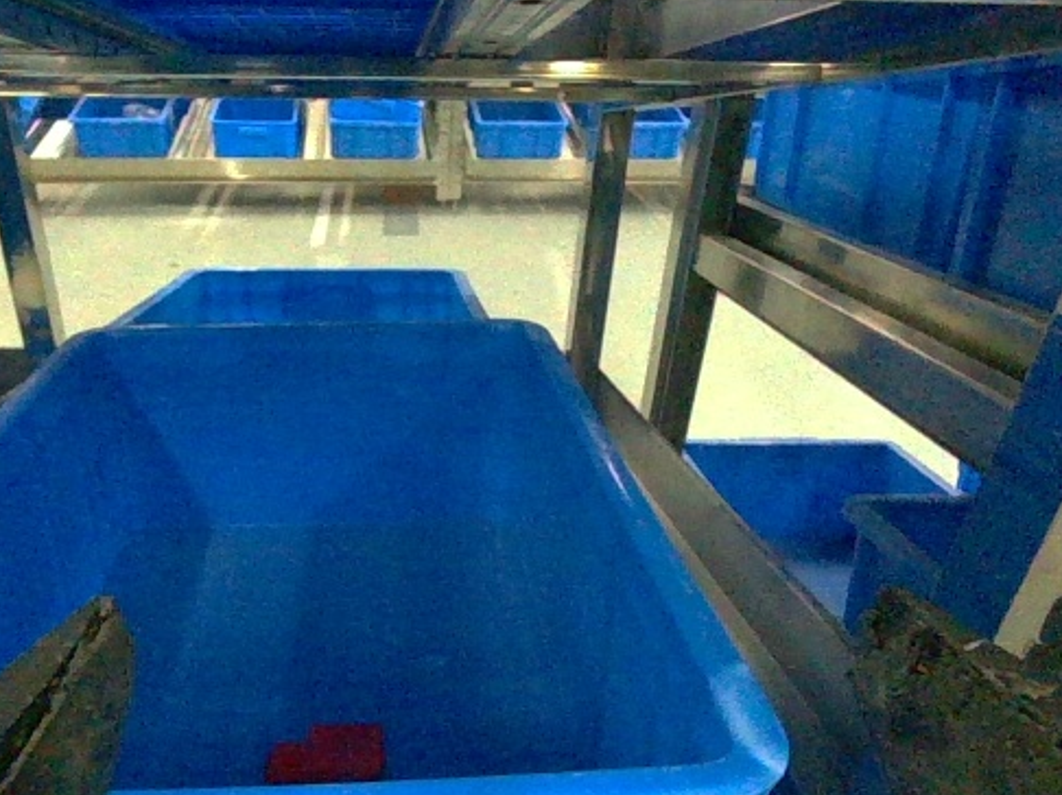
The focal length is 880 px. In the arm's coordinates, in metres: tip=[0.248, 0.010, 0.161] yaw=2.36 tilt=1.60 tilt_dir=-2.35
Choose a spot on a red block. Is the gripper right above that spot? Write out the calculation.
Red block: at (326, 754)
Spot straight below the gripper: below the image
Offset right in the image ~ -0.049 m
Offset up in the image ~ 0.229 m
Image right, in the arm's axes = (cos(yaw), sin(yaw)) = (cos(2.36), sin(2.36)) = (-0.710, 0.704)
Image up, in the arm's axes = (-sin(yaw), cos(yaw)) = (-0.704, -0.710)
Move = offset right * image right + offset up * image up = -0.049 * (-0.710, 0.704) + 0.229 * (-0.704, -0.710) = (-0.126, -0.197) m
Goal = tip + move = (0.248, 0.010) + (-0.126, -0.197) = (0.122, -0.187) m
Length of the move = sqrt((-0.126)**2 + (-0.197)**2) = 0.234 m
Lined up (within 0.02 m)? 0.234 >= 0.02, so no
